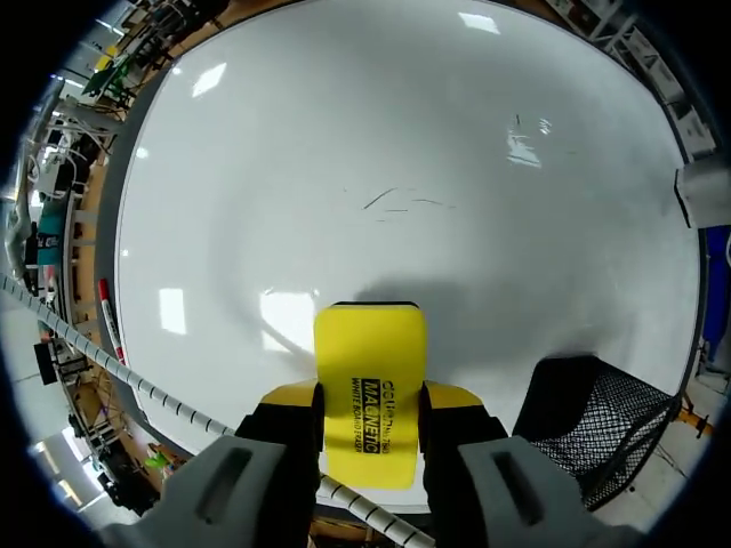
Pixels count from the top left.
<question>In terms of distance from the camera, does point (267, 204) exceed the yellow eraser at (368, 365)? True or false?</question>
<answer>True.</answer>
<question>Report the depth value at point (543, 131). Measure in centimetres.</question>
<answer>12.3 centimetres.</answer>
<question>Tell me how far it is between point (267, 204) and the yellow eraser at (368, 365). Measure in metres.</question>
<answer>0.124 metres.</answer>
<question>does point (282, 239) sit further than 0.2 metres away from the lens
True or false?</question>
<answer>False.</answer>
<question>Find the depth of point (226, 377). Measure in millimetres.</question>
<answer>159 millimetres.</answer>
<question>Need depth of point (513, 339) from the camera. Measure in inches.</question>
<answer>5.3 inches.</answer>
